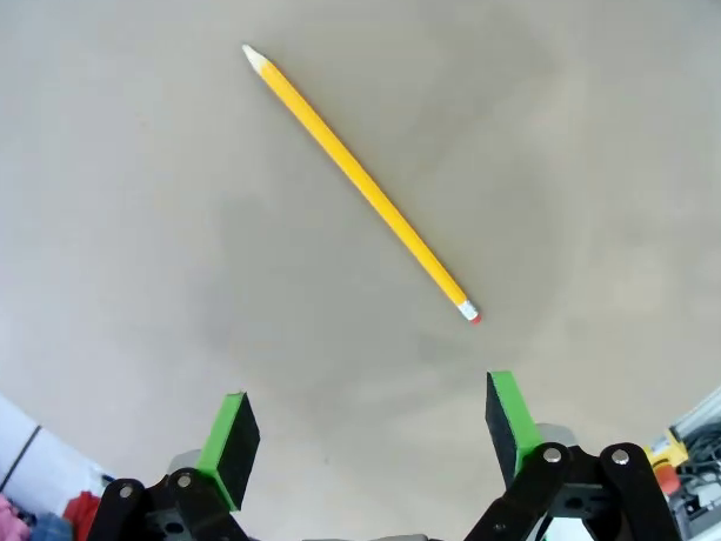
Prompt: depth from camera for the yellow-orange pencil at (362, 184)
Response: Maybe 199 mm.

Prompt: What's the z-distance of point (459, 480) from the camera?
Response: The camera is 333 mm from point (459, 480).

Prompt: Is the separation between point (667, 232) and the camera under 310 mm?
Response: yes

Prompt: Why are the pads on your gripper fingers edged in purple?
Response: The pads on my gripper fingers are edged in green, not purple.

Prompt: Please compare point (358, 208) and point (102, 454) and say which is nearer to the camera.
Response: Point (358, 208) is in front.

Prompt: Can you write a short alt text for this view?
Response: A yellow pencil lies diagonally on a plain greyish surface in front of two open gripper fingers.

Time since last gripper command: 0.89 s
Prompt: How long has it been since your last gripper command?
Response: It has been 0.89 s since my last gripper command.

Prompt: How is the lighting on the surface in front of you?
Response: Fairly bright, with soft shadows

